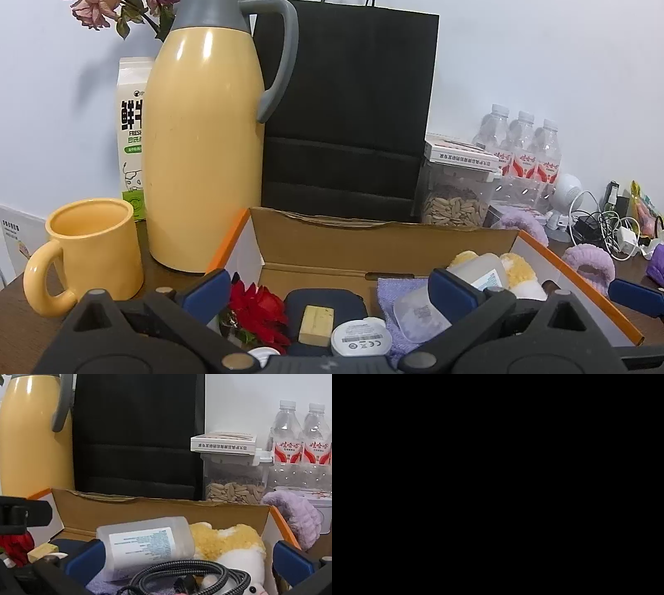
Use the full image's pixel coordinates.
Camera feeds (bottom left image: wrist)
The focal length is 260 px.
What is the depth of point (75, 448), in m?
0.481
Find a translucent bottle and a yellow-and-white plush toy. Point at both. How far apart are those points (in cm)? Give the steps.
Translucent bottle: pixel (148, 543), depth ≈ 21.1 cm
Yellow-and-white plush toy: pixel (235, 543), depth ≈ 25.4 cm
Offset in the image plane ≈ 8.1 cm
Depth offset = 25.4 − 21.1 = 4.3 cm
Distance = √(offset in the image plane² + depth offset²) = √(8.1² + 4.3²) = 9.2 cm
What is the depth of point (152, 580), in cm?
19.7
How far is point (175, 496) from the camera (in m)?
0.450
